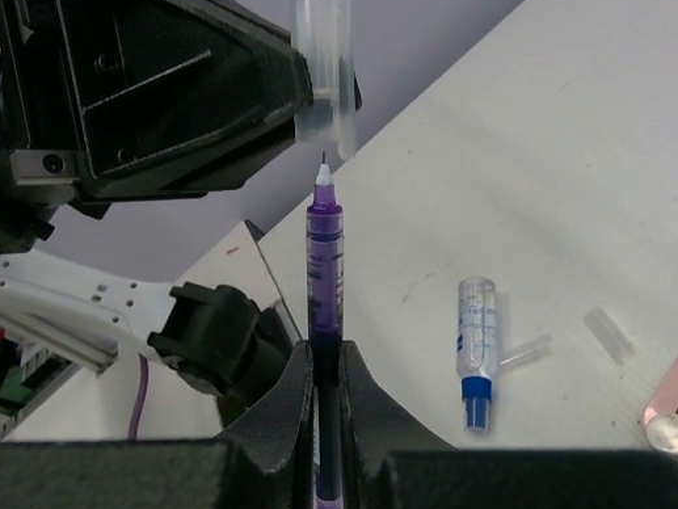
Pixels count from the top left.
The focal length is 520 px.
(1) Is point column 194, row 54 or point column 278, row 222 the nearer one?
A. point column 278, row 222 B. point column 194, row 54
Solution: B. point column 194, row 54
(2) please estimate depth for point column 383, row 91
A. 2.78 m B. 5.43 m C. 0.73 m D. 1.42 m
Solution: C. 0.73 m
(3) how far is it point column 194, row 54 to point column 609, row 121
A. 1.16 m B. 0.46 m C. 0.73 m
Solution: B. 0.46 m
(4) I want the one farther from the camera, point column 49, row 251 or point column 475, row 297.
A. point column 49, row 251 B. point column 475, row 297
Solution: A. point column 49, row 251
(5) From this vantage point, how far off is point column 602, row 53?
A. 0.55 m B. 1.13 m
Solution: A. 0.55 m
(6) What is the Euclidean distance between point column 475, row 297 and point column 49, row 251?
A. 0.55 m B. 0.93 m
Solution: A. 0.55 m
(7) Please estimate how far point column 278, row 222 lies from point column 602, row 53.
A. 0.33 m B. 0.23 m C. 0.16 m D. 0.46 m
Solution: D. 0.46 m
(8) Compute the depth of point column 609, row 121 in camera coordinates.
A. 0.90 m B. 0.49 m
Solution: B. 0.49 m
